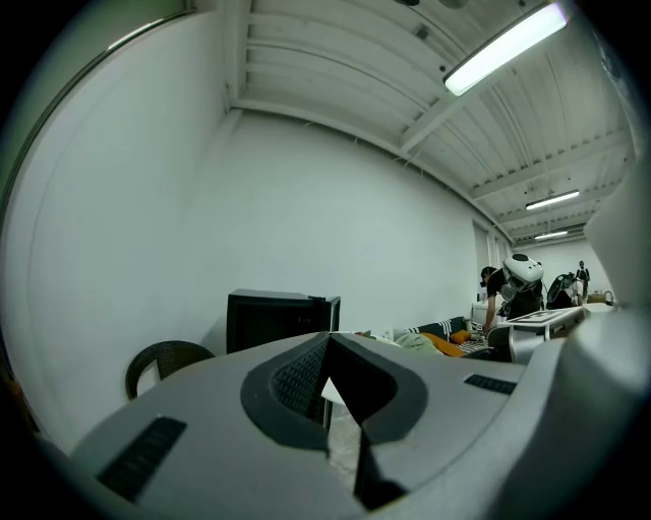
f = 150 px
I'm trying to figure out if the spot at [330, 153] or the spot at [320, 294] is closer to the camera. Which? The spot at [320, 294]
I'm trying to figure out if the spot at [245, 132] or the spot at [429, 319] is closer to the camera. Which? The spot at [245, 132]
Find the distance between the spot at [358, 277] and the camera. Use m. 1.33 meters
From the camera, how far is the spot at [227, 180], in m? 1.02 meters
Looking at this photo, what's the depth of the spot at [328, 206], in m? 1.31 meters
I'd like to know the distance between the spot at [330, 153] and the spot at [227, 180]. Use m. 1.01 meters
